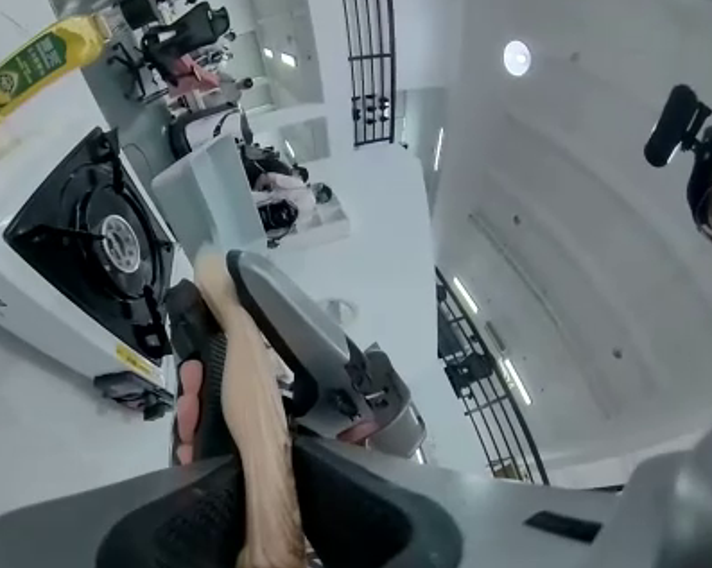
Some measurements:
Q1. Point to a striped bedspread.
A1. No striped bedspread visible

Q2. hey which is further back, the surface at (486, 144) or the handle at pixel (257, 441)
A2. surface at (486, 144)

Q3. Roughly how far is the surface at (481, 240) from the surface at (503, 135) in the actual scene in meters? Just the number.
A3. 2.21

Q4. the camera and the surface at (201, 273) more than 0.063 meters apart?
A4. Yes

